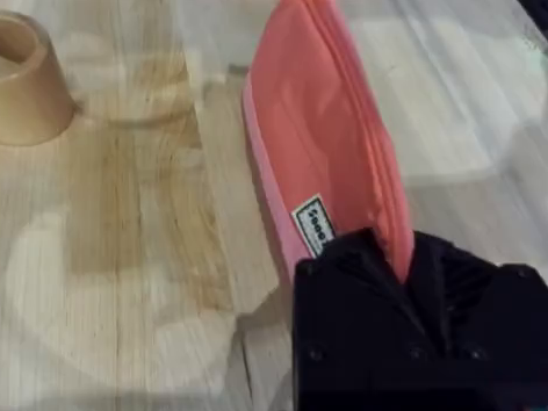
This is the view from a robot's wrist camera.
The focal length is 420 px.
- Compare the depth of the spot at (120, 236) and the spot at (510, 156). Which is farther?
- The spot at (510, 156).
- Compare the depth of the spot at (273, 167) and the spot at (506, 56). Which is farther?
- The spot at (506, 56).
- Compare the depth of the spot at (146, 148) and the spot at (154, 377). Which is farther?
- The spot at (146, 148).
